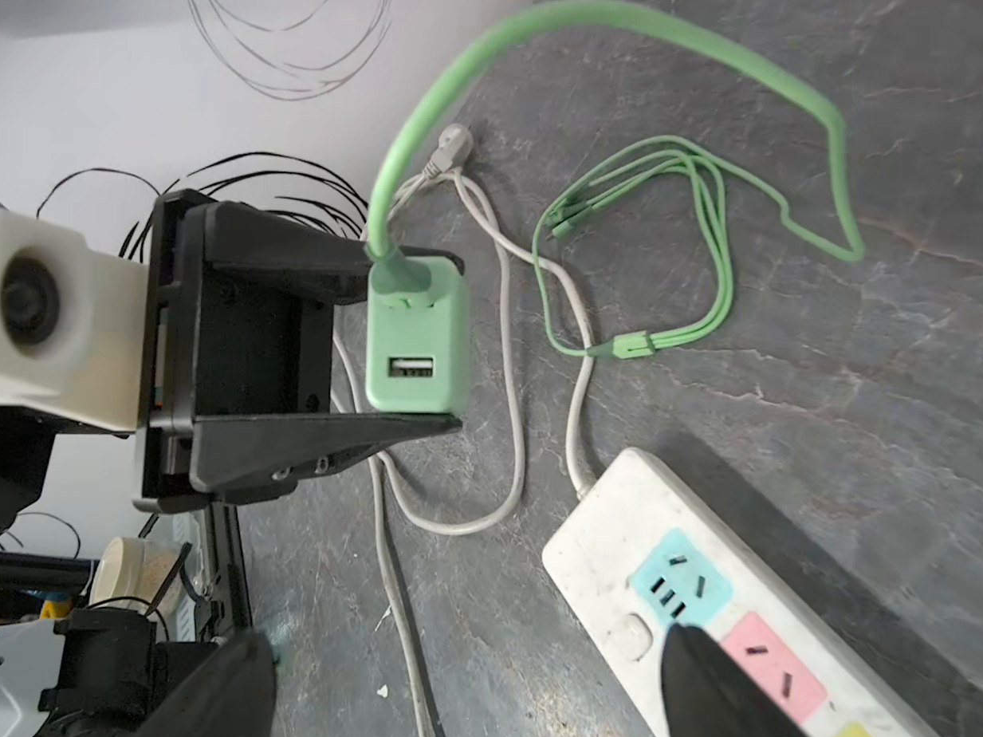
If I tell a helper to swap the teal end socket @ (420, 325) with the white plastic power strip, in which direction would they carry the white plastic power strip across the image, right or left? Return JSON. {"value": "left"}
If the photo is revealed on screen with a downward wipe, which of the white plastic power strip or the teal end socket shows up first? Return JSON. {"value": "the teal end socket"}
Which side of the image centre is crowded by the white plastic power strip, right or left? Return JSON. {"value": "right"}
